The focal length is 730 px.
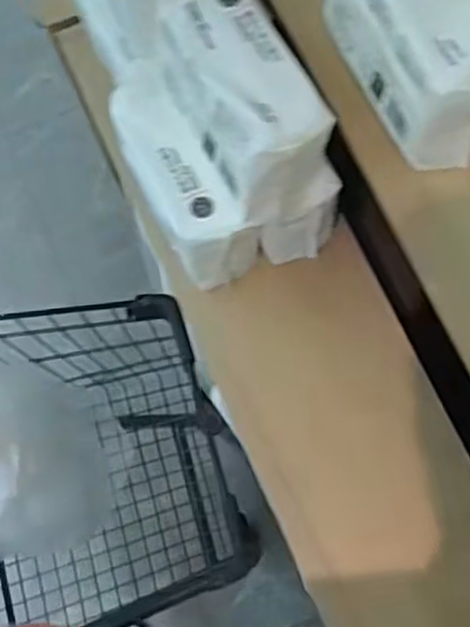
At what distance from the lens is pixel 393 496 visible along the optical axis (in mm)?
684

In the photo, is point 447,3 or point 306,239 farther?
point 306,239

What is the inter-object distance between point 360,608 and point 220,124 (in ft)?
1.488

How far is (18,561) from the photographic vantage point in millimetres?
986

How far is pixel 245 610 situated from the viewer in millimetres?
1311

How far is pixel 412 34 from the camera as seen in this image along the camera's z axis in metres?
0.591

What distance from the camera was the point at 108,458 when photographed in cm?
100.5

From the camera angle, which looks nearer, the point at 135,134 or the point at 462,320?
the point at 462,320

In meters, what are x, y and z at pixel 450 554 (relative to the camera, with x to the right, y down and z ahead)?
(0.203, 0.227, 0.653)

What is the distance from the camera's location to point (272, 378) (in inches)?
29.01

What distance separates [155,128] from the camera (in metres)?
0.724

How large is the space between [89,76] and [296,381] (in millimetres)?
466

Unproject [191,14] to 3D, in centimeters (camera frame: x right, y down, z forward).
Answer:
(-3.5, -24.9, 64.6)

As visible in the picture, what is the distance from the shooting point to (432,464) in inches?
27.10

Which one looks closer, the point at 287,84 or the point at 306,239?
the point at 287,84

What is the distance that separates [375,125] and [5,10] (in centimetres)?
140.4

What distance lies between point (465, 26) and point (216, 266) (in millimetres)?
309

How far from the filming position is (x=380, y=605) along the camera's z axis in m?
0.651

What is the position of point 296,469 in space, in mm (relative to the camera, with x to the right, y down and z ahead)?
(61, 155, 709)

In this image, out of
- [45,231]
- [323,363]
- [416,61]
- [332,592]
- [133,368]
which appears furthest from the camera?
[45,231]

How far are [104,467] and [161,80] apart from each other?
531mm

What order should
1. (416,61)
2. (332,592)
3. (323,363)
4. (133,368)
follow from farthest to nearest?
(133,368)
(323,363)
(332,592)
(416,61)

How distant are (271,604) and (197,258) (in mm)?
836
